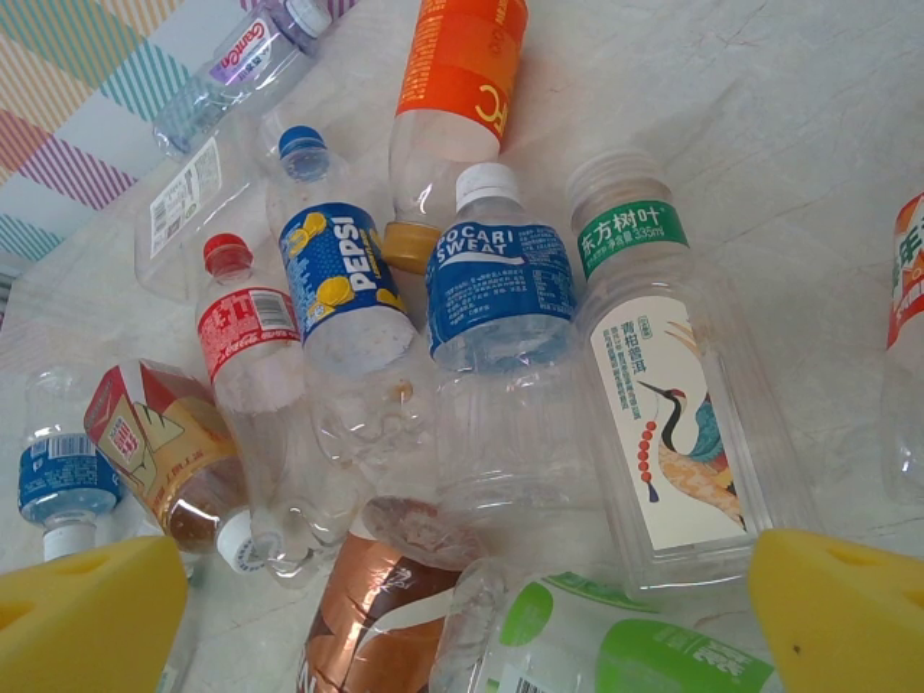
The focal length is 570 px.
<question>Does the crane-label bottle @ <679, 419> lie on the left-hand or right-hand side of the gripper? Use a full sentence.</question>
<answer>With respect to the fingers, the crane-label bottle @ <679, 419> is located on the right.</answer>
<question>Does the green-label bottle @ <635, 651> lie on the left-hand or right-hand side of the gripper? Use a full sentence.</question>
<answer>With respect to the fingers, the green-label bottle @ <635, 651> is located on the right.</answer>
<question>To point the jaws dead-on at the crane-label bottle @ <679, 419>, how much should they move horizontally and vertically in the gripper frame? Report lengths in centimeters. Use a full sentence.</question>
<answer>To line the gripper up with the crane-label bottle @ <679, 419> in its own frame, it should move 6.4 centimeters to the right and 2.0 centimeters down.</answer>
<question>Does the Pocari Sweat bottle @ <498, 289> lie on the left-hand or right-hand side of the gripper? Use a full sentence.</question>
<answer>With respect to the fingers, the Pocari Sweat bottle @ <498, 289> is located on the right.</answer>
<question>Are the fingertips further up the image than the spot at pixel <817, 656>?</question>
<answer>Yes.</answer>
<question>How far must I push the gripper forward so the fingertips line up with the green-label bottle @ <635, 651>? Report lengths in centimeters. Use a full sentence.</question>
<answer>The forward distance from the fingertips along the tool axis to the green-label bottle @ <635, 651> is 4.0 centimeters.</answer>
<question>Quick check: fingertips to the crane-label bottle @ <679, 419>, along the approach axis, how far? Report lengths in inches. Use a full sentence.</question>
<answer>To be level with the crane-label bottle @ <679, 419>, the gripper must still advance 2.9 inches.</answer>
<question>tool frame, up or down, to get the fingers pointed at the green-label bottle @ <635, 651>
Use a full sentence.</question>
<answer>In the end effector's frame, pointing straight at the green-label bottle @ <635, 651> requires the gripper to move down.</answer>
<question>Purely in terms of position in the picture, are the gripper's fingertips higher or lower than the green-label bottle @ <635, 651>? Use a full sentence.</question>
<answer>The gripper's fingertips are higher in the picture.</answer>
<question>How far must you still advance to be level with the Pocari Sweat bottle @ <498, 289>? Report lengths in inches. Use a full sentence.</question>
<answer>Looking down the gripper's axis, the fingertips are behind the Pocari Sweat bottle @ <498, 289> by 5.5 inches.</answer>
